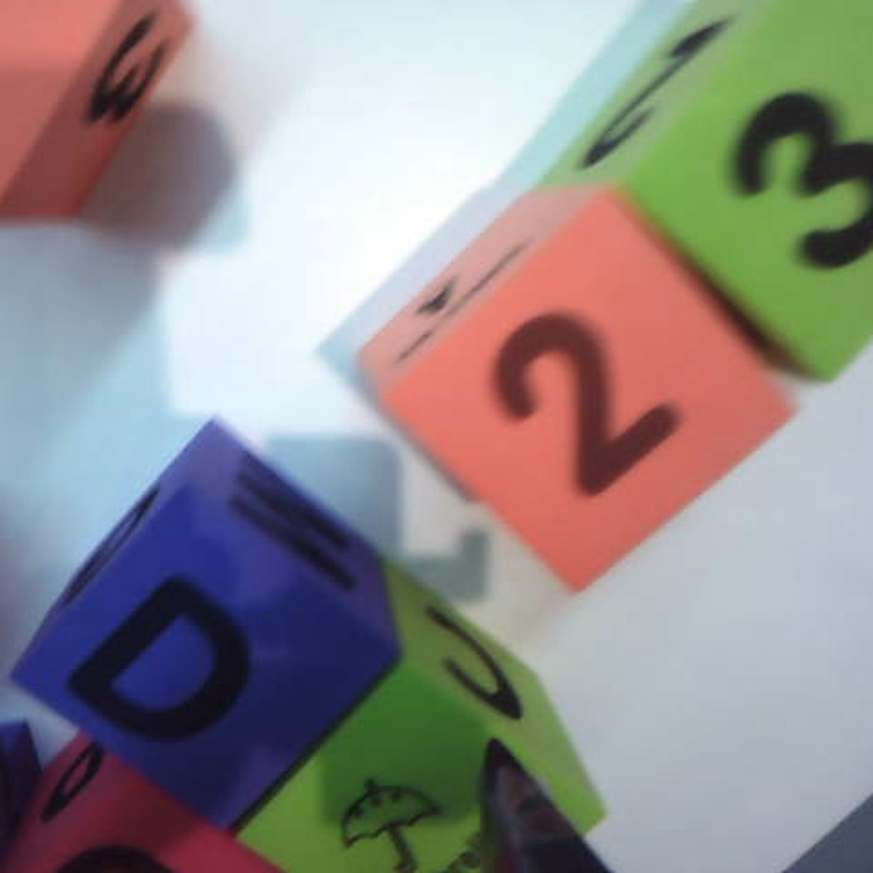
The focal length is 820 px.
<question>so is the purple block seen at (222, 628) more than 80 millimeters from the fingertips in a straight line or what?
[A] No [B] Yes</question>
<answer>A</answer>
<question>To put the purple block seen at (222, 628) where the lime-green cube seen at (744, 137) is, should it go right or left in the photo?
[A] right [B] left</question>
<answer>A</answer>
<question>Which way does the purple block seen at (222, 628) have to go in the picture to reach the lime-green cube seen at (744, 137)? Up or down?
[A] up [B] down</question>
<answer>A</answer>
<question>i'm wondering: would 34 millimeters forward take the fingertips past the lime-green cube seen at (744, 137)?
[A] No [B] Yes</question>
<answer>A</answer>
